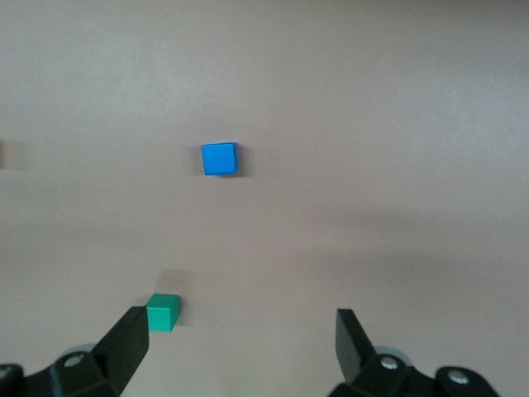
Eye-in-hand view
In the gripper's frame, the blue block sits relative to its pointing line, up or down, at 82 mm up.
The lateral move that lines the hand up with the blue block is 58 mm left.
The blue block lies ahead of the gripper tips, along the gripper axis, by 358 mm.
